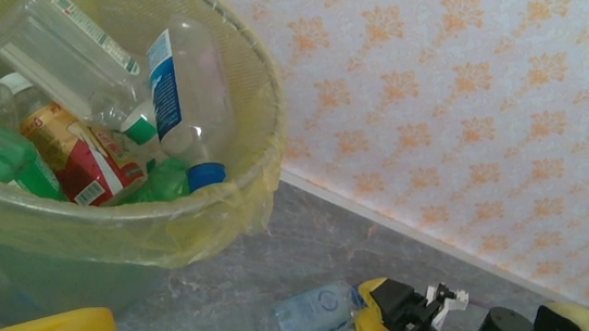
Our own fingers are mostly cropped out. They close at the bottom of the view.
What is the white label at [86, 24]'s position relative to the fingertips, in the tool frame? Roughly is fine. left by 7 inches, up by 1 inch and forward by 11 inches
What's the spacing between the jaw tips and the green bottle at [7, 157]? Roughly is fine. 10 inches
How far must you still advance to be level with the bin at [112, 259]? Roughly is fine. 5 inches
